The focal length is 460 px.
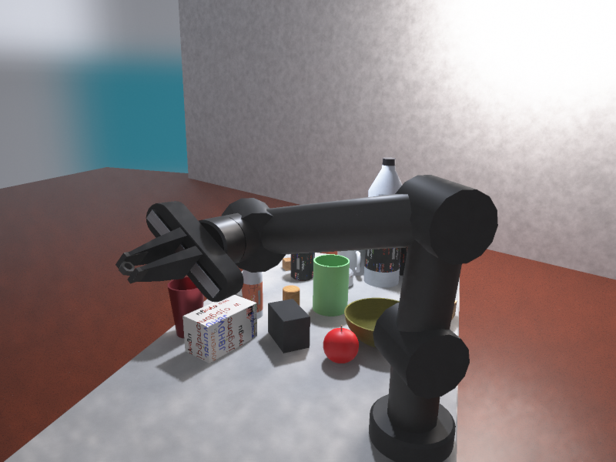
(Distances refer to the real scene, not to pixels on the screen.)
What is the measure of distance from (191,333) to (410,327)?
42.2cm

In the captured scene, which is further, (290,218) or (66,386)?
(66,386)

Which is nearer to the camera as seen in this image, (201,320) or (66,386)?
(201,320)

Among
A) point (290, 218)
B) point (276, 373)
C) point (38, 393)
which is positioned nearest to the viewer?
point (290, 218)

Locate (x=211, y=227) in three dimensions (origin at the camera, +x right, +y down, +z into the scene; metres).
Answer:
(-0.119, -0.004, 0.572)

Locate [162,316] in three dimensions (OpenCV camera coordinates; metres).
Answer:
(-0.717, 0.420, 2.294)

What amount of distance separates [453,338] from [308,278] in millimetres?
636

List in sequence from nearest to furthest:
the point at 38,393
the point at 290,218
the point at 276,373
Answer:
the point at 290,218
the point at 276,373
the point at 38,393

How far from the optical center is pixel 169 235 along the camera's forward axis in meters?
0.521

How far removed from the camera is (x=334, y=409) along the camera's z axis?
700 millimetres

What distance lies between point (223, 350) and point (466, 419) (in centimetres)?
112.6

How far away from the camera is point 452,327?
951 millimetres

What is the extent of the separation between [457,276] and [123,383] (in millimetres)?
552

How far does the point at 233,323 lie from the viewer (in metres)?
0.841

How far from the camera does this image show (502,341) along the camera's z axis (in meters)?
2.113

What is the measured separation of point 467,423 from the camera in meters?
1.580

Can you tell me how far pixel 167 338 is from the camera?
891 millimetres

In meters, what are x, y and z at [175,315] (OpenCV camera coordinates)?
(-0.249, 0.159, 0.877)

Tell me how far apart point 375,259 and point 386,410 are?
0.518 metres

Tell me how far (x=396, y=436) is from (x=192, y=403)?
309mm

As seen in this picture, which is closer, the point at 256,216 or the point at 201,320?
the point at 256,216

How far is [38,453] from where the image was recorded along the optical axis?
606 mm

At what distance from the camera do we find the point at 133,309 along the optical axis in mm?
2361
